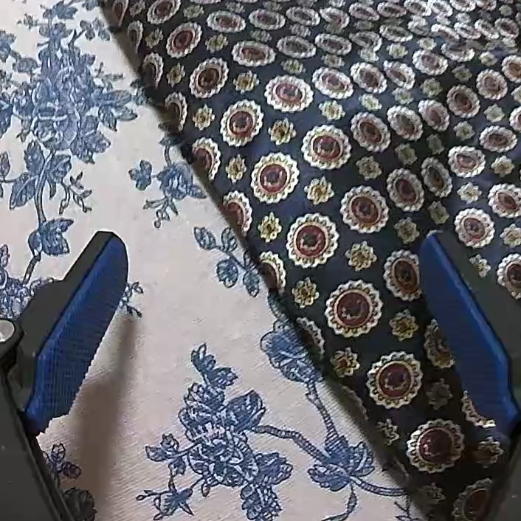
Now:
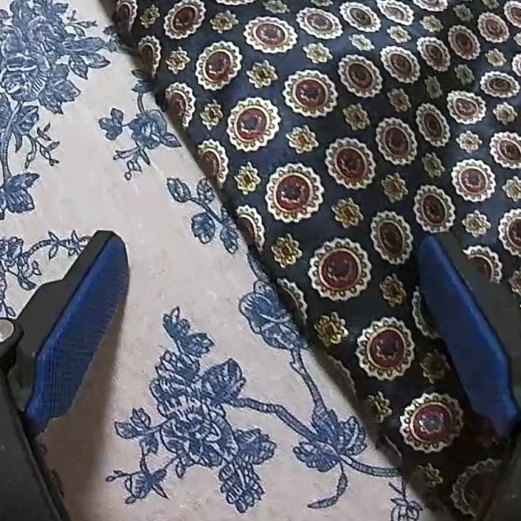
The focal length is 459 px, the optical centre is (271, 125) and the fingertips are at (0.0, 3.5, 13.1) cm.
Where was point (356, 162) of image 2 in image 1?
[370, 208]
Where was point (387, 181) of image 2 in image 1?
[399, 225]
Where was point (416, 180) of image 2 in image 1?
[424, 225]
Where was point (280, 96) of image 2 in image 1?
[298, 151]
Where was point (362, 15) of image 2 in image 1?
[371, 76]
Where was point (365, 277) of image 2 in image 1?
[376, 315]
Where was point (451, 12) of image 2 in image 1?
[450, 74]
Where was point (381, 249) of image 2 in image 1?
[394, 286]
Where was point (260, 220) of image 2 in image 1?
[282, 265]
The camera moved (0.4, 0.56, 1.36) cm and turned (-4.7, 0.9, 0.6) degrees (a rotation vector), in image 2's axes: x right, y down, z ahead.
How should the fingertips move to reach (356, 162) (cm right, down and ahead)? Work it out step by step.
Match in image 1: (370, 208)
Lens distortion: too large to triangulate
Depth ≈ 13.2 cm
Right of the camera = (x − centre x) × depth / focal length = (356 − 271) × 13.2 / 459 = 2.4 cm
Down from the camera = (y − centre y) × depth / focal length = (162 − 125) × 13.2 / 459 = 1.1 cm
From the fingertips = (right, down, depth) − fingertips = (2.4, 1.1, 13.2) − (0.0, 3.5, 13.1) = (2.4, -2.4, 0.1) cm
Would closing now pinch that exact spot? no
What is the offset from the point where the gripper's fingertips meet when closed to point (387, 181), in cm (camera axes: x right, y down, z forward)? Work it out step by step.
Match in image 1: (399, 225)
Lens distortion: small
Without the rotation = (399, 225) rotated by (4.7, -0.9, -0.6) degrees = (390, 185)
Shift in y = 185 − 181 = 4 px, too small to triangulate
Depth ≈ 13.2 cm
Right of the camera = (x − centre x) × depth / focal length = (387 − 271) × 13.2 / 459 = 3.3 cm
Down from the camera = (y − centre y) × depth / focal length = (181 − 125) × 13.2 / 459 = 1.6 cm
From the fingertips = (right, down, depth) − fingertips = (3.3, 1.6, 13.2) − (0.0, 3.5, 13.1) = (3.3, -1.9, 0.1) cm
Would closing now pinch that exact spot? maybe
